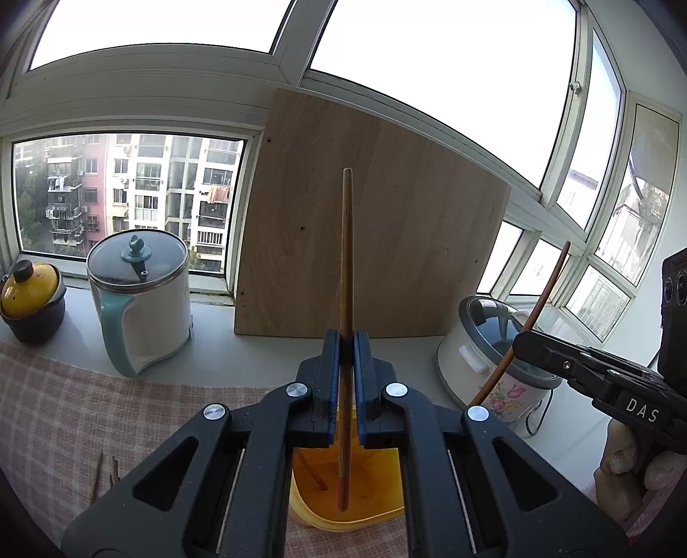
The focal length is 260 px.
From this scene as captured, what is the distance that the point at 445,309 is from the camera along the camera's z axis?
593mm

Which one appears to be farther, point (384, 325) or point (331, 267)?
point (384, 325)

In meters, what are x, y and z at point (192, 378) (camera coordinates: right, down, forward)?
(-0.225, 0.160, 0.323)

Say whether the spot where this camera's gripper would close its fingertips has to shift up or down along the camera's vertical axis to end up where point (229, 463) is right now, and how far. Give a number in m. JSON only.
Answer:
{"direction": "down", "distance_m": 0.020}

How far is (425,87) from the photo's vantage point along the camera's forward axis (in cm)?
45.0

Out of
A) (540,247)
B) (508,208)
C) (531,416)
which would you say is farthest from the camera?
(540,247)

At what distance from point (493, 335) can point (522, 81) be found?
28.20 inches

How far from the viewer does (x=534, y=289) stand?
1.099 metres

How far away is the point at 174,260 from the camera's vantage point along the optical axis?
315 millimetres

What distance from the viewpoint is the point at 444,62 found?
0.423 meters

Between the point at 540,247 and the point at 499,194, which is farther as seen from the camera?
the point at 540,247

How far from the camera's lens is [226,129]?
1.132 feet

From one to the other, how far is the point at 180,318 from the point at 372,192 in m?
0.358

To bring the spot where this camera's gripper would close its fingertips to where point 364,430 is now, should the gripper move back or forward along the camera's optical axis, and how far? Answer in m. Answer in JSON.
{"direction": "back", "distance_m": 0.065}

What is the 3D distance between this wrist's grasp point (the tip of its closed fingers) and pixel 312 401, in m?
0.056

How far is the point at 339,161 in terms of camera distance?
1.240 feet

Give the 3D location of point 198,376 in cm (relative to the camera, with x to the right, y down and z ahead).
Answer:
(-21.8, 15.8, 33.1)

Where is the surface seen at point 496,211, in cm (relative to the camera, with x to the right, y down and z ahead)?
(35.4, -13.8, 53.2)

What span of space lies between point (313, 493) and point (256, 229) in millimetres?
373

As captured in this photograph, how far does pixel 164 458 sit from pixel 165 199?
505mm

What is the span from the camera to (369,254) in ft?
1.513

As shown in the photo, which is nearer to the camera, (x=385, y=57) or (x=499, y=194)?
(x=385, y=57)

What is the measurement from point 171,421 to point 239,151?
440 millimetres

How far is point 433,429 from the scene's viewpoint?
0.059m

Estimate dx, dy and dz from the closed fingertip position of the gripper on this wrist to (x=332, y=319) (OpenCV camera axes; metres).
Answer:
(-0.022, 0.056, 0.359)

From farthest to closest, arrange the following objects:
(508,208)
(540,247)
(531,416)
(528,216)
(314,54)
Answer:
(540,247)
(528,216)
(508,208)
(531,416)
(314,54)
